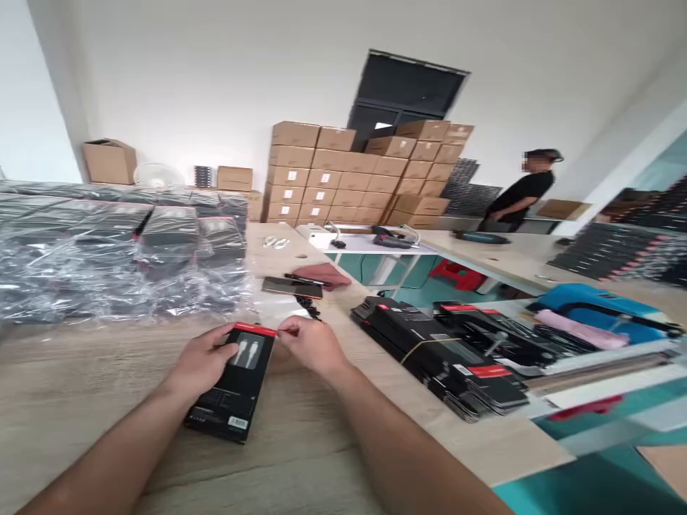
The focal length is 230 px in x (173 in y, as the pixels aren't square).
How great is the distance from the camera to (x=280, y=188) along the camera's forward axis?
86.26 inches

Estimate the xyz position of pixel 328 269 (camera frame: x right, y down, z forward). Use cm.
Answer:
(-5.2, 5.1, 79.2)

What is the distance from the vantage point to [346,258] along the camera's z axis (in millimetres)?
1670

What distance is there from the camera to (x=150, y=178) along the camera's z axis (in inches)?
42.87

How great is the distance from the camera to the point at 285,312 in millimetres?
516

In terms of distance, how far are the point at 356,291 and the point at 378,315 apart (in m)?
0.217

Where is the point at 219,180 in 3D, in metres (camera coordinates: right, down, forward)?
(-1.181, -1.027, 1.998)

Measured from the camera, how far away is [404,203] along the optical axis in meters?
2.878

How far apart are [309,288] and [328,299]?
60 millimetres

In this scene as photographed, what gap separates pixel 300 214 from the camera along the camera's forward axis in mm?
2458

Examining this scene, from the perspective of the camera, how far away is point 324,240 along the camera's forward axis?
1.095 metres

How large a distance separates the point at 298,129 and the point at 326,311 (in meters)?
2.165

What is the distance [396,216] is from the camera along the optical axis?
284.5 cm

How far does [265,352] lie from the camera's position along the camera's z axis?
0.351 m

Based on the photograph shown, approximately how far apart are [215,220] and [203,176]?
2117 mm

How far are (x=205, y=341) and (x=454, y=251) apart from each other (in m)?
1.414

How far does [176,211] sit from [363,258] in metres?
1.385

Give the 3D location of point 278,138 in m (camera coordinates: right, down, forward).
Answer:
(-0.568, -1.449, 1.999)
